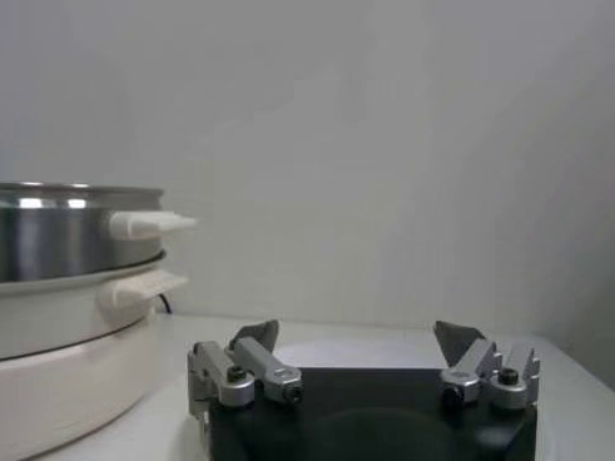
Q: Is the surface at column 466, row 258 more distant from the camera than 50 cm? Return a boolean.
A: True
Q: How far apart, point to point, are the surface at column 321, row 254 and the surface at column 574, row 193 in centimetres?
A: Around 43.7 cm
Q: From where this photo was taken, how far away is the surface at column 321, row 254 in centimetres?
A: Around 71.5 cm
